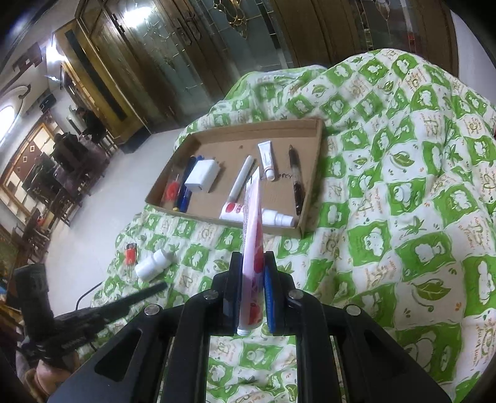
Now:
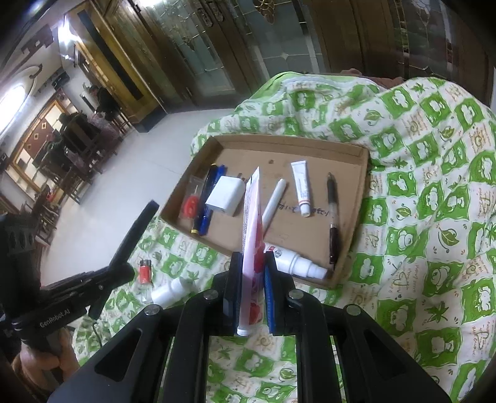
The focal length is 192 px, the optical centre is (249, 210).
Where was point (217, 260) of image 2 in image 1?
[195, 230]
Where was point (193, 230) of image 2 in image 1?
[174, 208]
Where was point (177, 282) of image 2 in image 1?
[159, 253]
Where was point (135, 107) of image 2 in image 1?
[120, 128]
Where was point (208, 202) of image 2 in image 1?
[186, 182]
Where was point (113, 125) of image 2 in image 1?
[100, 147]
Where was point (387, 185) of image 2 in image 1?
[342, 143]
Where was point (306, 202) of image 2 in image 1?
[270, 168]
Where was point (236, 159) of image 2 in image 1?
[211, 149]
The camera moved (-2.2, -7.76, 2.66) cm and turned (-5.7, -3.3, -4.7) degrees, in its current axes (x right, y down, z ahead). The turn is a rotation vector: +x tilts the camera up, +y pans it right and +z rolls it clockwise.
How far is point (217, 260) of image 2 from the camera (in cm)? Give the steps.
Match in image 1: (195, 230)
Lens distortion: small
Corrected for the turn = (195, 230) rotated by (5.7, 3.3, 4.7) degrees = (206, 207)
Parallax in y = 207 - 260 = -53 px
Pixels from centre = 207 - 210 = -3 px
Depth = (focal length * move down - pixels from centre * move ahead) / parallax = (192 * (-7.76) - (-3) * 2.66) / (-53) = (-1489.92 - (-7.98)) / (-53) = -1481.94 / (-53) = 28.0 cm
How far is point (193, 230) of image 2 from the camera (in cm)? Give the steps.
Match in image 1: (174, 208)
Lens distortion: small
Corrected for the turn = (174, 208) rotated by (5.7, 3.3, 4.7) degrees = (187, 183)
Parallax in y = 183 - 230 = -47 px
Pixels from centre = 183 - 210 = -27 px
Depth = (focal length * move down - pixels from centre * move ahead) / parallax = (192 * (-7.76) - (-27) * 2.66) / (-47) = (-1489.92 - (-71.82)) / (-47) = -1418.1 / (-47) = 30.2 cm
